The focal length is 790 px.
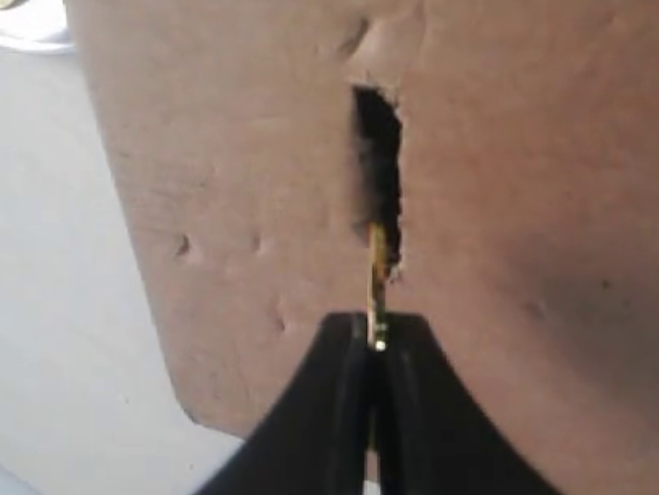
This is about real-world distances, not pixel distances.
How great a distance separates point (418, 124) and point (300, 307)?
0.059 meters

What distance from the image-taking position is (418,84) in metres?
0.133

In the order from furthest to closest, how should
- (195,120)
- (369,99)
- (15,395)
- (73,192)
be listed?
(15,395), (73,192), (195,120), (369,99)

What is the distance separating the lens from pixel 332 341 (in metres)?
0.106

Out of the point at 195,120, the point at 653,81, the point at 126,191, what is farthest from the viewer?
the point at 126,191

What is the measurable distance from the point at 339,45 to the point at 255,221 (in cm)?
4.9

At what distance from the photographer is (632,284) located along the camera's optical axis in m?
0.138

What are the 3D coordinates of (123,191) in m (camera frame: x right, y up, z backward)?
(-0.047, 0.013, -0.182)

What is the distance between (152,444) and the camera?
0.475 metres

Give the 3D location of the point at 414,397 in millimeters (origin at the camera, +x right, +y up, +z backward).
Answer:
(10, -17, -92)

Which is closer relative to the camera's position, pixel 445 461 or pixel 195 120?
pixel 445 461

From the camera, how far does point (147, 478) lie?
19.79 inches

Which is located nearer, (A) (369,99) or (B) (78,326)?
(A) (369,99)

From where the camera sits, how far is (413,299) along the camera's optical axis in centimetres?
16.3

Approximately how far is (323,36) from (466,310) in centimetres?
6.1

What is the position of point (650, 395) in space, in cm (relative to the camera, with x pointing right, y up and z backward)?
(6.1, -2.8, -15.1)

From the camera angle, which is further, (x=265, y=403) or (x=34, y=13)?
(x=34, y=13)

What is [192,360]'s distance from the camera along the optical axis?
0.688 ft

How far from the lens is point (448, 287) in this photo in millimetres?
157

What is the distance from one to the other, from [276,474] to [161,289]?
0.126 m

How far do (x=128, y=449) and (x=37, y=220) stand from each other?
0.164 metres

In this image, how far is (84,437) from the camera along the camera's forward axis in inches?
19.93

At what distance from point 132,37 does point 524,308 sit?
0.303 ft
